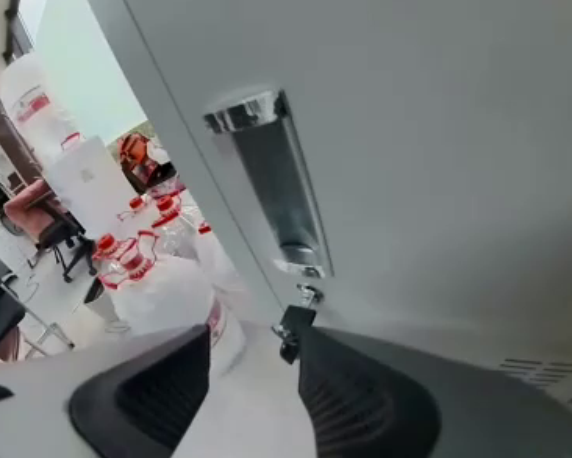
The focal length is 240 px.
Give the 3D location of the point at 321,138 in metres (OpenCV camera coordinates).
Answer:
(0.013, -0.032, 0.081)

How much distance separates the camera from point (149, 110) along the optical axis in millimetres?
110

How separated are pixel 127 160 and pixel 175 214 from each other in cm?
55.9

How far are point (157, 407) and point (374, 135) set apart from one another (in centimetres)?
11.1

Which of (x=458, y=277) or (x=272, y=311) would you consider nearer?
(x=458, y=277)

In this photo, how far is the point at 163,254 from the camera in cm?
63.2

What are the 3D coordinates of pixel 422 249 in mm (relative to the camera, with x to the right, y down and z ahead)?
(57, 9, 94)

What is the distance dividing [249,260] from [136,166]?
3.742 feet

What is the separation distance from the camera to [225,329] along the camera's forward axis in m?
0.71

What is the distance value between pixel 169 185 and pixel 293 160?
44.67 inches

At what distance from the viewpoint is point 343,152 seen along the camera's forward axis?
81 millimetres

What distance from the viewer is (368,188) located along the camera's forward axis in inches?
3.43

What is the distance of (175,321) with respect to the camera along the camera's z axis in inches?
23.01

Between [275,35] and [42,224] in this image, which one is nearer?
[275,35]

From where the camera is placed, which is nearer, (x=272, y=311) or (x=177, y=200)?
(x=272, y=311)

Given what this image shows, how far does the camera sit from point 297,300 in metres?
0.19

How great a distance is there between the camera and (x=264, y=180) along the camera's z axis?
0.360ft
